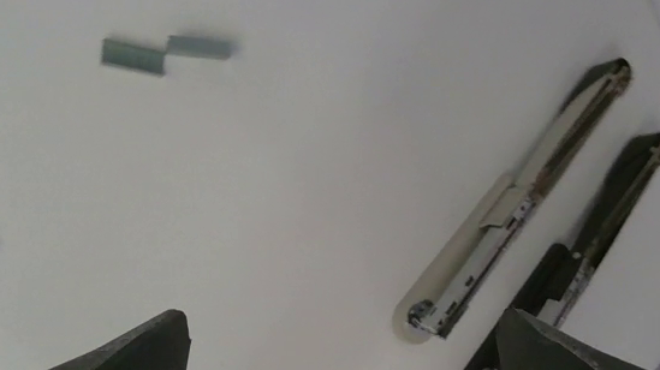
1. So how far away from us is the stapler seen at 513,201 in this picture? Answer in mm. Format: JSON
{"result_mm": 388}
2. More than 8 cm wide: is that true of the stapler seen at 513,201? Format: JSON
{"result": false}
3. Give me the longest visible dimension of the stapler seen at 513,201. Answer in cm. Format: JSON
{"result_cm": 28.2}
